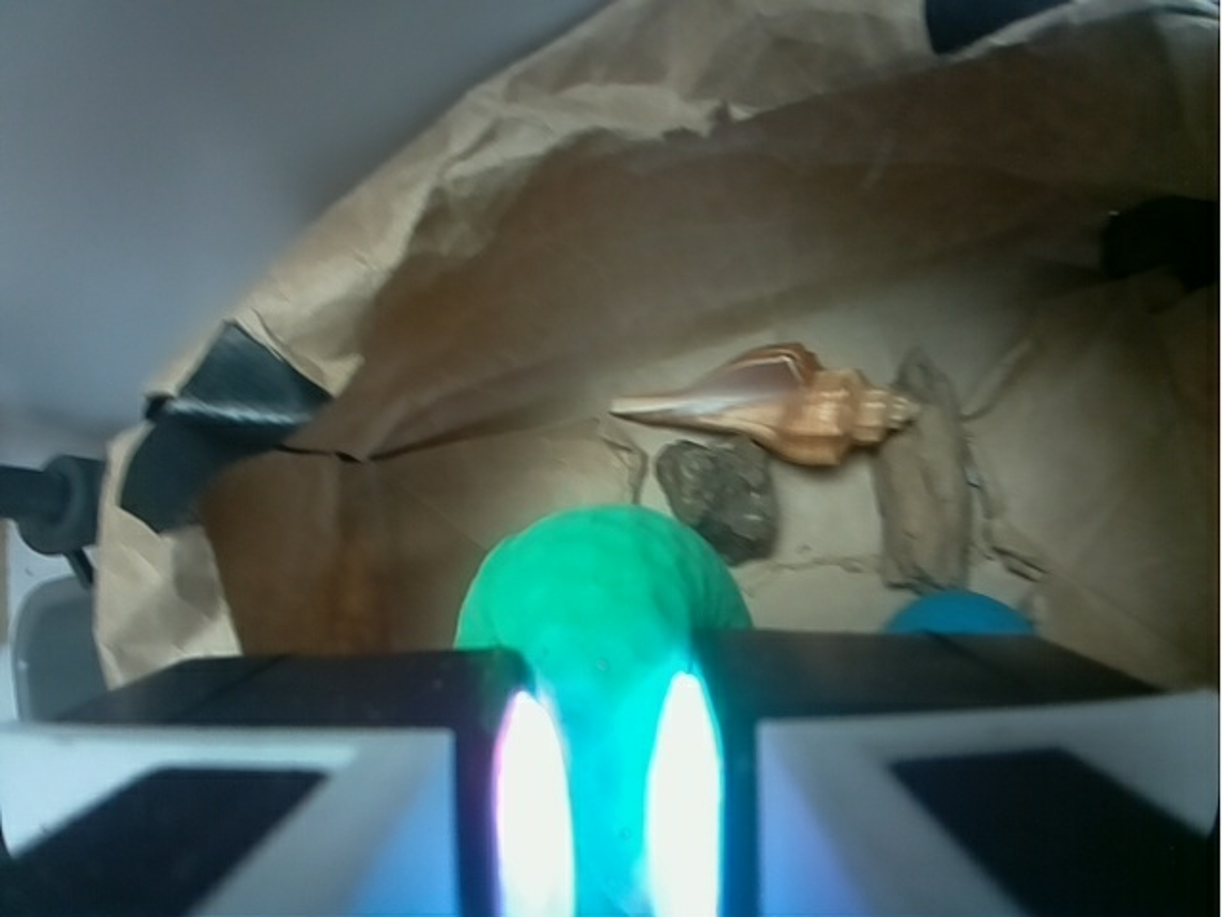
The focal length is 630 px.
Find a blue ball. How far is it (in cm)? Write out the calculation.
Pixel: (957, 610)
Opposite edges: (900, 610), (1020, 613)
Apparent size = √((1020 - 900)² + (613 - 610)²) = 120 px
Actual size ≈ 2.7 cm
Distance = focal length × actual size / apparent size = 630 × 2.7 / 120 = 14.2 cm
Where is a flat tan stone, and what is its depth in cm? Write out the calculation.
Pixel: (925, 491)
Opposite edges: (875, 477), (972, 467)
Apparent size = √((972 - 875)² + (477 - 467)²) = 98 px
Actual size ≈ 2.5 cm
Distance = focal length × actual size / apparent size = 630 × 2.5 / 98 = 16.1 cm
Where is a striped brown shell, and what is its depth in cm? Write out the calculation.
Pixel: (762, 402)
Opposite edges: (754, 442), (780, 346)
Apparent size = √((780 - 754)² + (442 - 346)²) = 99 px
Actual size ≈ 2.6 cm
Distance = focal length × actual size / apparent size = 630 × 2.6 / 99 = 16.5 cm
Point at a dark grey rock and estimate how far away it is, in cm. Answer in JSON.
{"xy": [718, 491], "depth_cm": 16.6}
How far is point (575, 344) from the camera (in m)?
0.193
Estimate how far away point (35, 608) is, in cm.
28.8
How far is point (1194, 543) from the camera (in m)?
0.143
